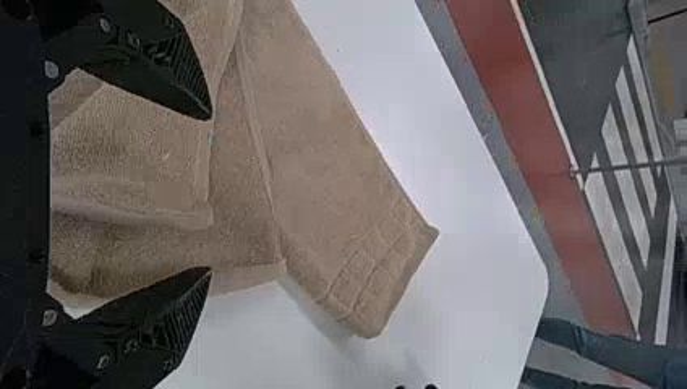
### Work out which of the surface at (645, 140) and the surface at (559, 368) is closer to the camera.
The surface at (559, 368) is the nearer one.

### Say the depth of the surface at (613, 261).
Roughly 11 feet from the viewpoint.

### Need to know if the surface at (452, 205) is further from the camera than the surface at (274, 125).
Yes.

### Say the depth of the surface at (576, 85).
10 feet or so.

